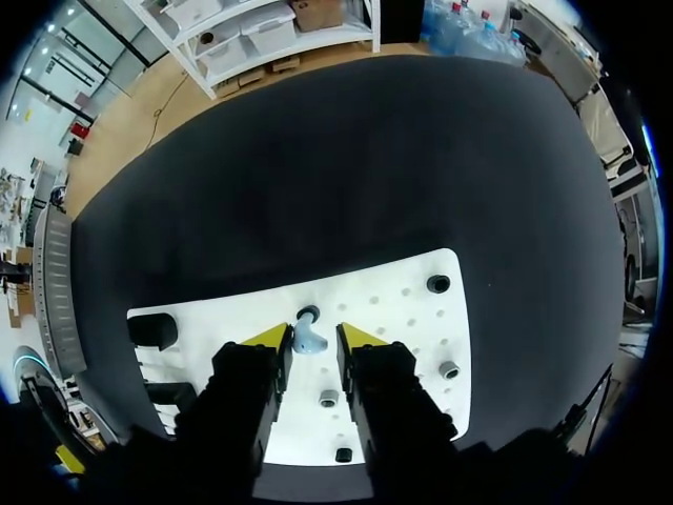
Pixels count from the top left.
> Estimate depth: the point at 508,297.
~12.0 cm
